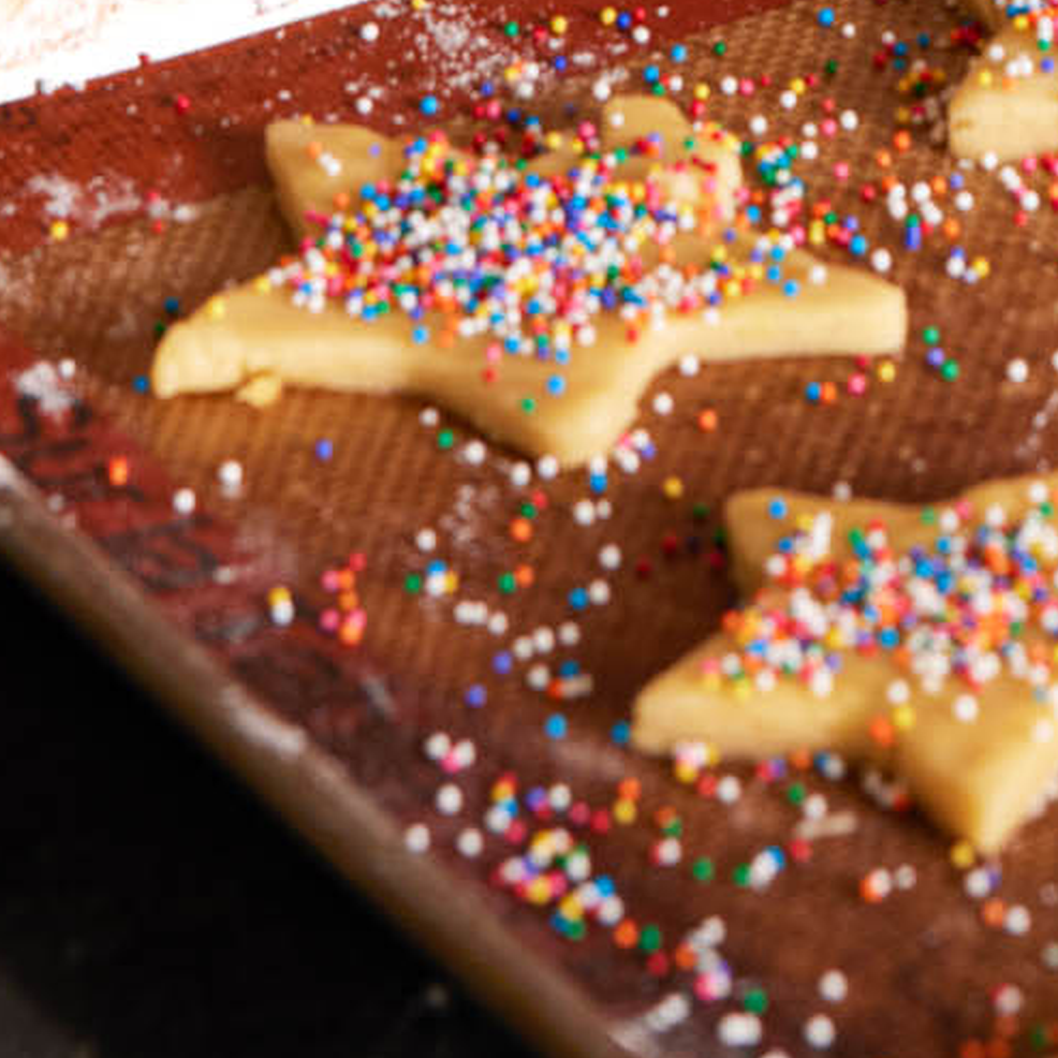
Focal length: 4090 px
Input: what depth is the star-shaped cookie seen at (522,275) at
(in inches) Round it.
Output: 22in
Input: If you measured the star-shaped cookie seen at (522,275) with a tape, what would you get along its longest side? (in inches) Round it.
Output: 4in
